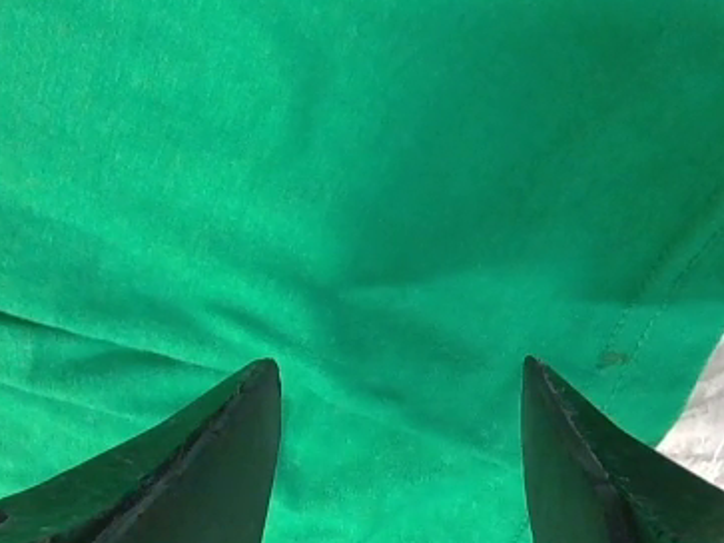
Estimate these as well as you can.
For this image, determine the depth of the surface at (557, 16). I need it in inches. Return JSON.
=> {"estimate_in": 5.4}
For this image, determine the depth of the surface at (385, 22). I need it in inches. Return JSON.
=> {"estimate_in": 5.6}
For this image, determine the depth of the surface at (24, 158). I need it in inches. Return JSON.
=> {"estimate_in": 6.4}
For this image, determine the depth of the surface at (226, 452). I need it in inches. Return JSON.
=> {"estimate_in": 4.4}
